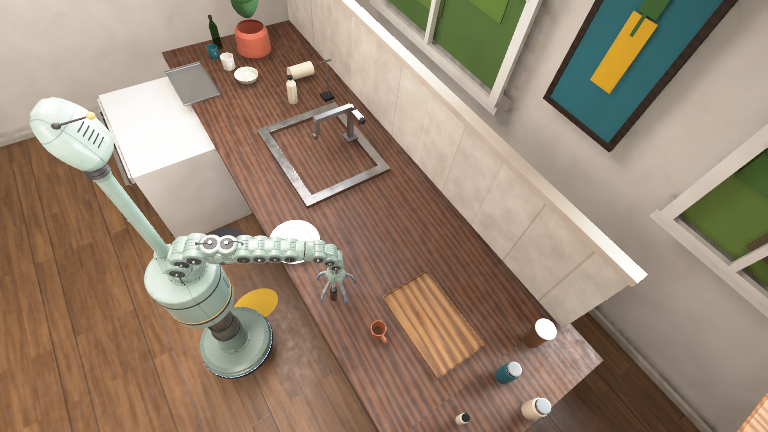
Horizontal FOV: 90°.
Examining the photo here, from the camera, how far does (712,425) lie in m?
2.65

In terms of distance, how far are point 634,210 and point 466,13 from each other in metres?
1.76

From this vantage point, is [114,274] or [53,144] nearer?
[53,144]

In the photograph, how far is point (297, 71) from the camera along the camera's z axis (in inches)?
112.92

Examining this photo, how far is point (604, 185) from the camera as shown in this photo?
8.390ft

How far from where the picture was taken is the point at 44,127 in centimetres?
100.1

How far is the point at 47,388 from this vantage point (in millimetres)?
2468

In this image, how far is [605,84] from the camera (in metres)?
2.15

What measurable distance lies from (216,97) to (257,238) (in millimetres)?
1658

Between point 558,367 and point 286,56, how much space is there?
9.392ft

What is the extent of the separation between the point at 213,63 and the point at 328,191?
153.3cm

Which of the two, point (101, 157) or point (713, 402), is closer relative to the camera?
point (101, 157)

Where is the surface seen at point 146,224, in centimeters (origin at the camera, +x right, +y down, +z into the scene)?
(-91.2, 3.3, 148.3)

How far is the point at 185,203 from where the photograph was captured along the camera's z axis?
280.3cm

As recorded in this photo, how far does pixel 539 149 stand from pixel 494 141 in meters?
1.23

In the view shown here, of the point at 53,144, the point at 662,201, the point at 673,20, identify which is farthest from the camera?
the point at 662,201

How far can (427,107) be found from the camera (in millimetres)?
2168

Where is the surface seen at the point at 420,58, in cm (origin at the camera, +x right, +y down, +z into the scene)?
(34.2, -147.5, 361.6)

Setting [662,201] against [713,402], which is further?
[713,402]

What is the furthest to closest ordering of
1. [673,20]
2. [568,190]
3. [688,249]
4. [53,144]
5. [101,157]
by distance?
[568,190] > [688,249] > [673,20] > [101,157] > [53,144]

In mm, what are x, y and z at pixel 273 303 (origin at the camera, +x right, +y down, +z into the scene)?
(-832, 659, 2906)

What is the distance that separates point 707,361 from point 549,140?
5.730 ft

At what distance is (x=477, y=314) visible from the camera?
203.4cm
